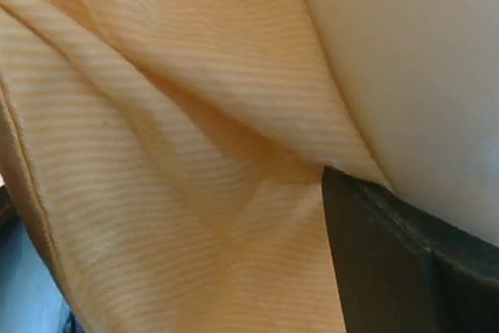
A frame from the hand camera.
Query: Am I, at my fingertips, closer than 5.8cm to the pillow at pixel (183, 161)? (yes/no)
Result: yes
